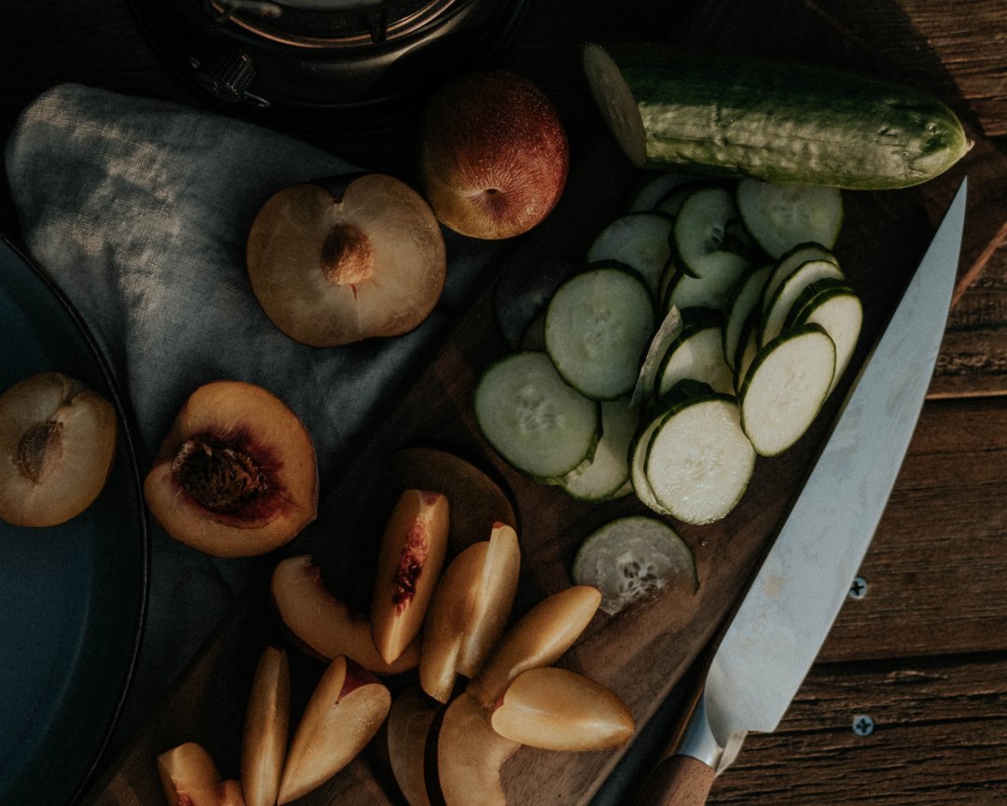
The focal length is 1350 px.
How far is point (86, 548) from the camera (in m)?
0.431
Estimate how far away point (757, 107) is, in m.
0.422
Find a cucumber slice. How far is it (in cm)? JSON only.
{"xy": [600, 329], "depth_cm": 42.8}
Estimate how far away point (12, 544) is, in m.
0.430
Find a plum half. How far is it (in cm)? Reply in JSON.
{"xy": [347, 260], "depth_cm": 41.3}
